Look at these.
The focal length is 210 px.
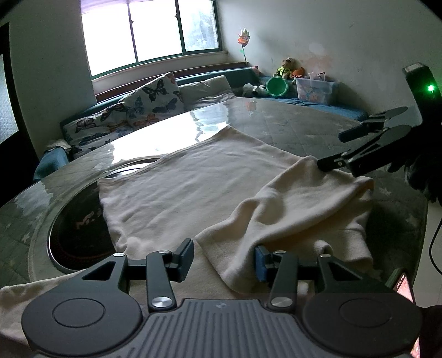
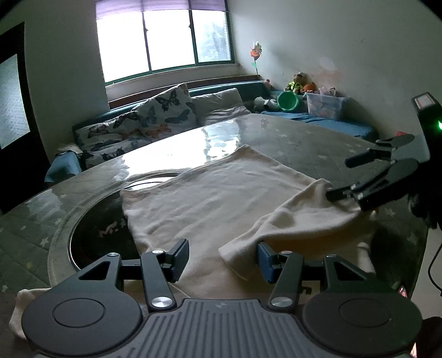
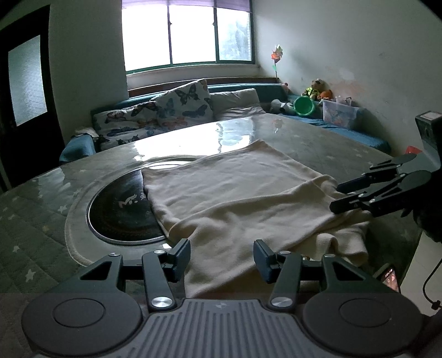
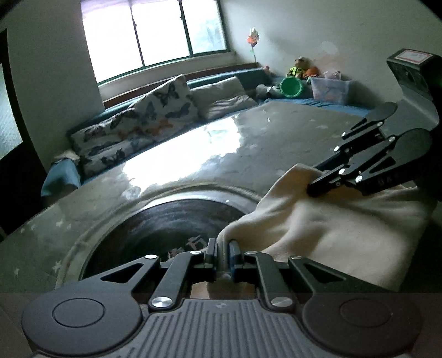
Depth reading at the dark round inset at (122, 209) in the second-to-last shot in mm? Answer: ~308 mm
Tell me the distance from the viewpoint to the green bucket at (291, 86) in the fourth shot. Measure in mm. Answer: ~1914 mm
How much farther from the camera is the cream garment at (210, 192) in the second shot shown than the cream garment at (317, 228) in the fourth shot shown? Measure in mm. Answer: 158 mm
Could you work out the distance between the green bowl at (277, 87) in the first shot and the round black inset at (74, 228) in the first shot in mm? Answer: ~2304 mm
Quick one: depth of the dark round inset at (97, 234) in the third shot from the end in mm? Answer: ~278 mm
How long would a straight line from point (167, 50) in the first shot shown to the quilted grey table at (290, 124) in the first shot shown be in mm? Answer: ~2786 mm
